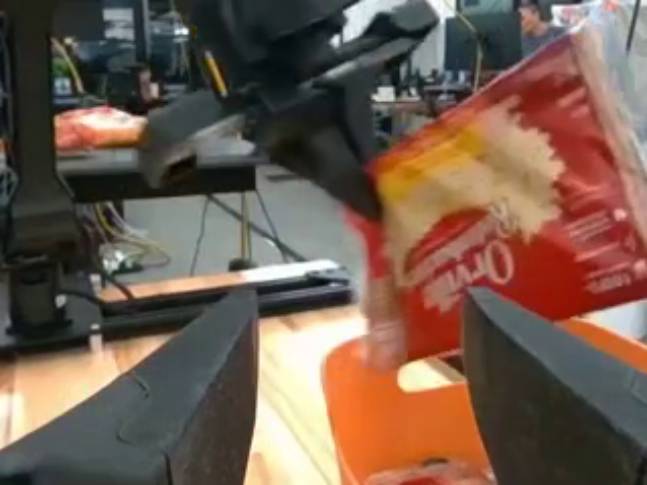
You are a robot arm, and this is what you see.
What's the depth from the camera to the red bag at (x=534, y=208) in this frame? I'd say 28.5 centimetres.
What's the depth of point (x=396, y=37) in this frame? I'd say 34.6 centimetres.
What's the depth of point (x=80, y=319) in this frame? I'd say 69.3 centimetres.
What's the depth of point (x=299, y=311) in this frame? I'd say 78.6 centimetres.
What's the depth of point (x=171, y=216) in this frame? I'd say 362.4 centimetres.
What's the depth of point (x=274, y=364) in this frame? I'd say 64.9 centimetres.
